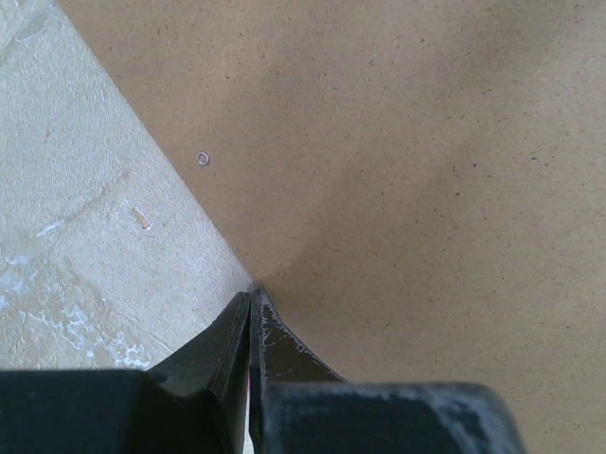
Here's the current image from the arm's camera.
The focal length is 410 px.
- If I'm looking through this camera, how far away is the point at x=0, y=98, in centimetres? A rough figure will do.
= 14
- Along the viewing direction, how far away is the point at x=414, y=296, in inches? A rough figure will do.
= 6
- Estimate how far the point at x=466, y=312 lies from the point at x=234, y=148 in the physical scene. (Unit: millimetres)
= 101
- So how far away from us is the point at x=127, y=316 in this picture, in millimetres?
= 152
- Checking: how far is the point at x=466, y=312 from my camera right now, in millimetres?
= 150
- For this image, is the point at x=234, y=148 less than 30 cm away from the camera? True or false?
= true
